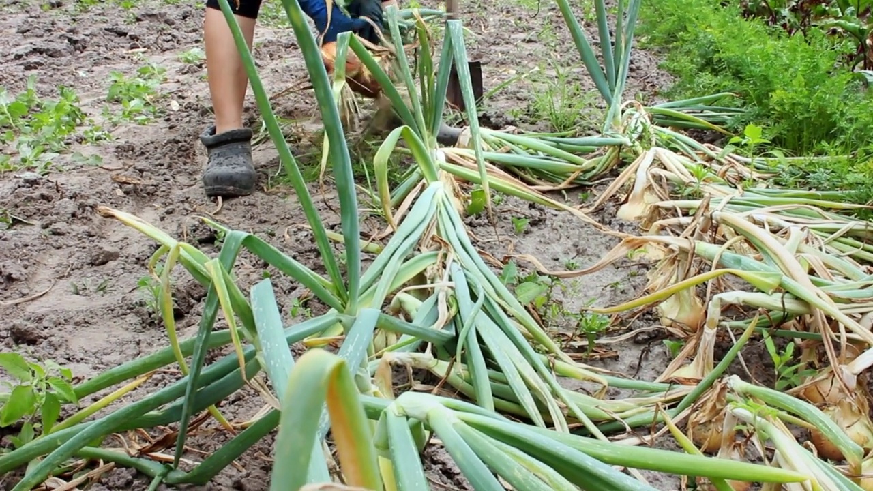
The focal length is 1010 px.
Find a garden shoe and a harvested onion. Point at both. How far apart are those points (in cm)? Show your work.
Garden shoe: pixel (229, 162), depth ≈ 174.8 cm
Harvested onion: pixel (352, 71), depth ≈ 168.8 cm
Difference in the image plane ≈ 26.4 cm
Depth difference = 174.8 − 168.8 = 6.0 cm
Total distance = √(difference in the image plane² + depth difference²) = √(26.4² + 6.0²) = 27.1 cm
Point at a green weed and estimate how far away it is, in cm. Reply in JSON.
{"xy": [136, 95], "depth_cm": 214.1}
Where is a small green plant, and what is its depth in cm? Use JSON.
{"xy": [563, 101], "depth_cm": 200.0}
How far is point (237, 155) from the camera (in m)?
1.765
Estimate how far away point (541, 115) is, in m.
2.024
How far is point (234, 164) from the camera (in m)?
1.745
